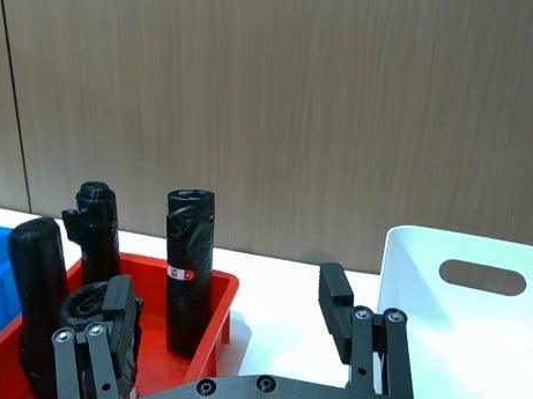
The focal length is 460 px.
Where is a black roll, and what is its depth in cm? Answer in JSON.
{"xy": [191, 209], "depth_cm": 41.8}
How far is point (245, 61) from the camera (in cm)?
56.3
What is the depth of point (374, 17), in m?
0.502
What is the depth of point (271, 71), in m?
0.556
